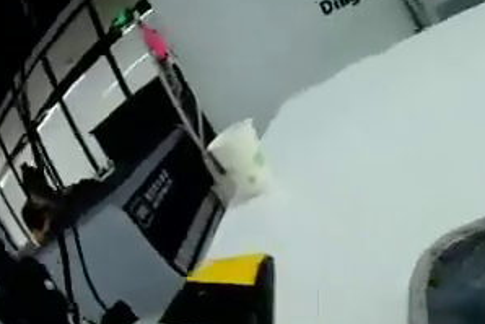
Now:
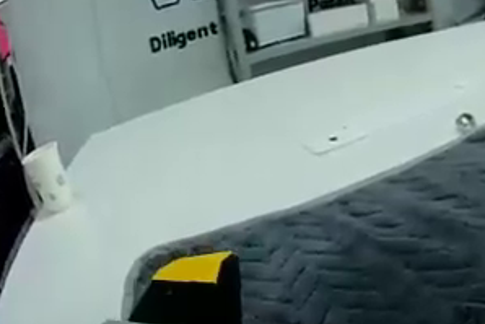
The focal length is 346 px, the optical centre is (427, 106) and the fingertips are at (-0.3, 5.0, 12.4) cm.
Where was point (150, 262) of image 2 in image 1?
[445, 254]
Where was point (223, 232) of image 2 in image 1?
out of view
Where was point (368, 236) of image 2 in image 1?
out of view
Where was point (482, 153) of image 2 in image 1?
out of view
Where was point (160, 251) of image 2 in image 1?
[458, 237]
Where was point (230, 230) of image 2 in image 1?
out of view
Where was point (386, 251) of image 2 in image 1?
out of view
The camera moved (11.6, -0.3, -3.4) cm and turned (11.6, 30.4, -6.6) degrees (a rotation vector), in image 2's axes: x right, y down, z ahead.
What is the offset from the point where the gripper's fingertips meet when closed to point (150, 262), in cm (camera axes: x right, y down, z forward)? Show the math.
Match in image 1: (445, 254)
Lens distortion: too large to triangulate
Depth by eye ≈ 17.0 cm
Right of the camera ≈ -20.2 cm
Down from the camera ≈ 11.3 cm
Offset = (right, down, depth) - fingertips = (-20.2, 11.3, 17.0) - (-0.3, 5.0, 12.4) = (-19.9, 6.3, 4.6) cm
Would closing now pinch that exact spot? no
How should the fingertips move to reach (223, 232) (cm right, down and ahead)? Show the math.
Match in image 1: out of view, so can't triangulate
Depth by eye ≈ 22.1 cm
Right of the camera ≈ -15.8 cm
Down from the camera ≈ 9.7 cm
Offset = (right, down, depth) - fingertips = (-15.8, 9.7, 22.1) - (-0.3, 5.0, 12.4) = (-15.5, 4.7, 9.7) cm
Would closing now pinch that exact spot? no
